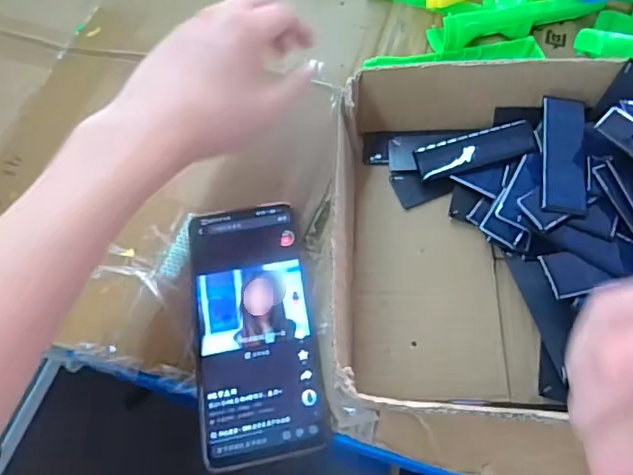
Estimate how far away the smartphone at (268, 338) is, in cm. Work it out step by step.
Edge pixels: (233, 210), (270, 462)
Real size across the line of sight ~ 17.1 cm
Apparent size = sqrt((270 - 233)**2 + (462 - 210)**2) = 255 px
Focal length ~ 550 px
Depth = focal length * real size / apparent size = 550 * 17.1 / 255 = 36.9 cm
